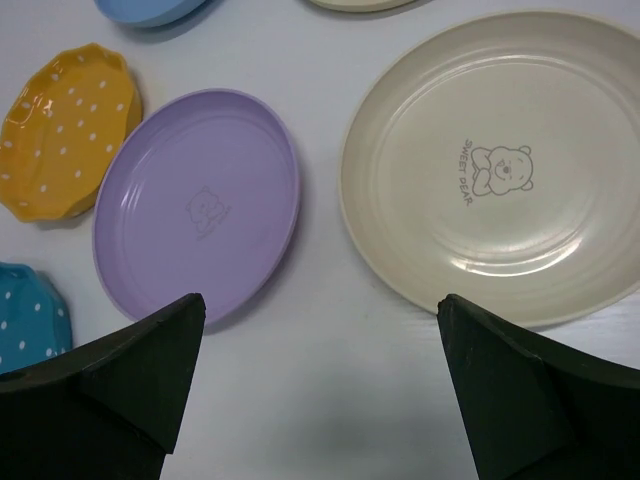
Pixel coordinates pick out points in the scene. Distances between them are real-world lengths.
Q: distance between the spot at (x=179, y=137) and the spot at (x=497, y=246)? Roughly is fine.
distance from the spot at (x=179, y=137) to the spot at (x=497, y=246) is roughly 27 cm

Q: distance between the spot at (x=592, y=71) and the spot at (x=595, y=285)? Roughly is fine.
distance from the spot at (x=592, y=71) to the spot at (x=595, y=285) is roughly 13 cm

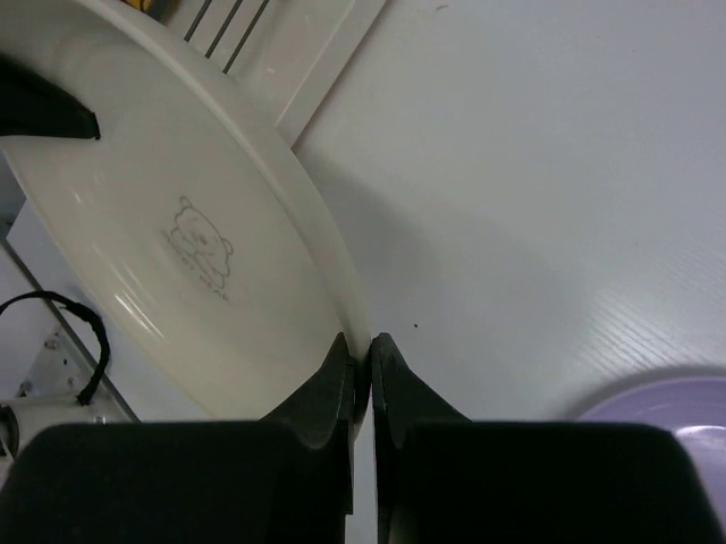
Q: distance between the spot at (x=170, y=45) and the spot at (x=145, y=94)? Roughly is fine.
distance from the spot at (x=170, y=45) to the spot at (x=145, y=94) is roughly 5 cm

Q: distance between the spot at (x=236, y=126) and the spot at (x=38, y=422)? Roughly is fine.
distance from the spot at (x=236, y=126) to the spot at (x=38, y=422) is roughly 44 cm

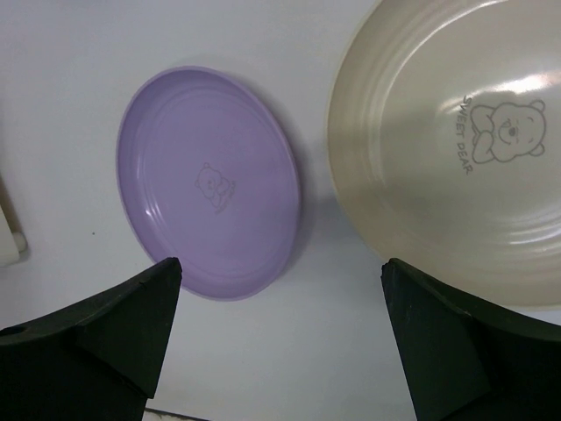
Q: distance between the spot at (x=104, y=210) and the spot at (x=470, y=208)? Roughly is fine.
distance from the spot at (x=104, y=210) to the spot at (x=470, y=208) is roughly 38 cm

Q: distance between the spot at (x=503, y=55) and the spot at (x=266, y=271)? Roughly is fine.
distance from the spot at (x=503, y=55) to the spot at (x=266, y=271) is roughly 21 cm

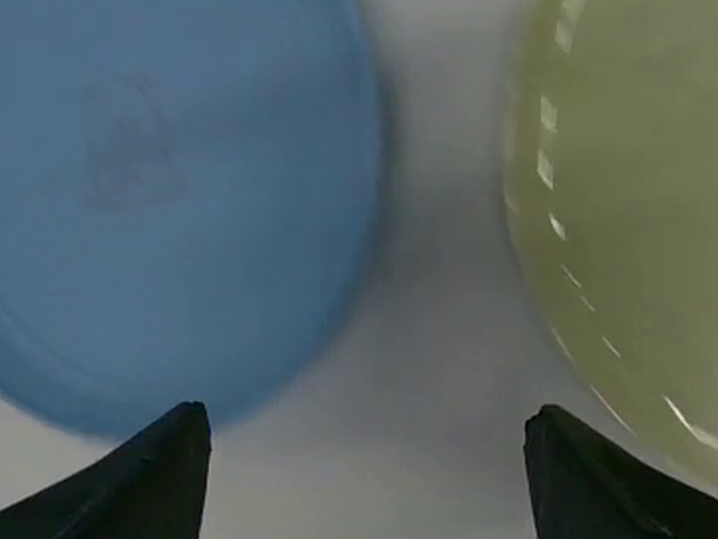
Q: distance between the spot at (x=60, y=0) and the spot at (x=355, y=500)? Roughly is fine.
distance from the spot at (x=60, y=0) to the spot at (x=355, y=500) is roughly 20 cm

Q: distance between the spot at (x=456, y=357) and the spot at (x=24, y=285)? Roughly is fine.
distance from the spot at (x=456, y=357) to the spot at (x=24, y=285) is roughly 16 cm

